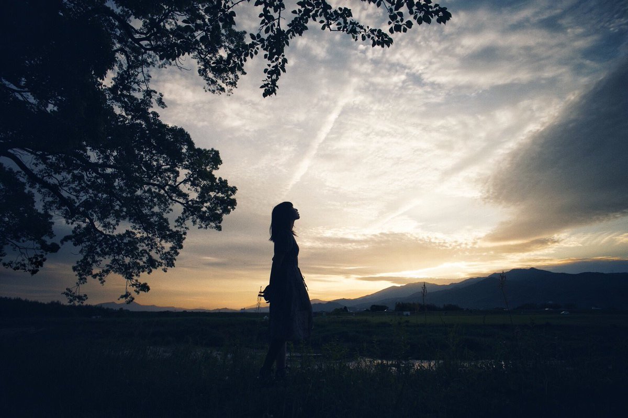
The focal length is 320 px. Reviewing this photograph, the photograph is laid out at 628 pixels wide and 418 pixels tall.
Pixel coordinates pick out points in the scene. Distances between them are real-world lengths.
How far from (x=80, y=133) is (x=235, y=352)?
6610 mm

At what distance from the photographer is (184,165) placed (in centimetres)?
1180

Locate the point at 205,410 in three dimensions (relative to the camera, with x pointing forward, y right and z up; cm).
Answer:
(355, -119, -222)

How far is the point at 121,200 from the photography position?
11.5 metres

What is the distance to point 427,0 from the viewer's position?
589 cm

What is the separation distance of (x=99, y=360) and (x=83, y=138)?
547 cm

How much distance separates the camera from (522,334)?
218 inches

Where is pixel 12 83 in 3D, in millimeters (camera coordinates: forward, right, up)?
(8891, -8299, 3455)

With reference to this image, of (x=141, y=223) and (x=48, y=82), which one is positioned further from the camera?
(x=141, y=223)

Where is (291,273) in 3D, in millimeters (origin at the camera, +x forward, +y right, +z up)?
(4730, -333, -942)

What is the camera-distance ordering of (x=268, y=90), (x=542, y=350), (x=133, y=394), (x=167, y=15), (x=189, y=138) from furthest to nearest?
(x=189, y=138) → (x=167, y=15) → (x=268, y=90) → (x=542, y=350) → (x=133, y=394)

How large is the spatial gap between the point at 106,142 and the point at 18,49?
2.79 meters

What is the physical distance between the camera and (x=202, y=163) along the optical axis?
38.4ft

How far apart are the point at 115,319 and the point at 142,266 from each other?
617 inches

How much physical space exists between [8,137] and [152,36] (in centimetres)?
500

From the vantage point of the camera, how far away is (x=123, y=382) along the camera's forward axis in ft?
14.6

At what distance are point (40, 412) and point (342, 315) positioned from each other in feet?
119

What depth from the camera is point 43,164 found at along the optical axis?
10.9 metres

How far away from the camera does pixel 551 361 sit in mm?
4902

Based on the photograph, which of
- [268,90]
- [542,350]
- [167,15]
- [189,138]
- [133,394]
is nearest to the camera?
[133,394]

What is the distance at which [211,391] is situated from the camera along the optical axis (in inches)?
156

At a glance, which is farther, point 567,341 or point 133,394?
point 567,341

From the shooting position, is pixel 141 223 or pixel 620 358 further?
pixel 141 223
